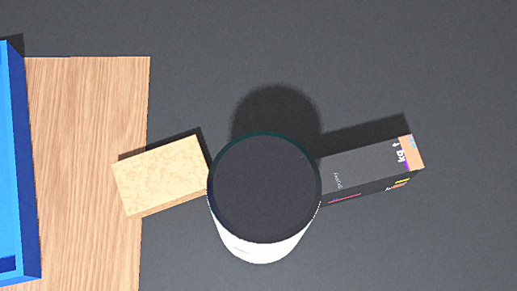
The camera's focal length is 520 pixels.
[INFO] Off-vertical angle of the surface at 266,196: 90°
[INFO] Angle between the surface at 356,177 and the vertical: 90°
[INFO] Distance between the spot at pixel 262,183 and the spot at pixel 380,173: 0.109 m
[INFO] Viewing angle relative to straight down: 18°
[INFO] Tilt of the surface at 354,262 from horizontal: 0°
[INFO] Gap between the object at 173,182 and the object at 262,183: 0.010 m
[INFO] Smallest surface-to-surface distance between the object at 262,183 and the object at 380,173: 0.006 m
